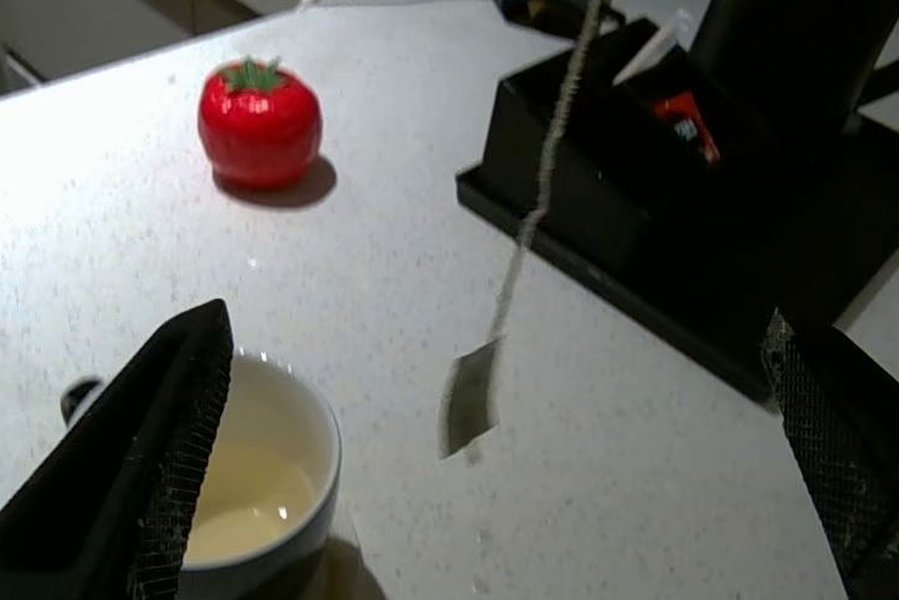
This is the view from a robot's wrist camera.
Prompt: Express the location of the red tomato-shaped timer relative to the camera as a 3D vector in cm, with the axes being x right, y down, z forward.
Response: (-10.7, -15.0, 46.9)

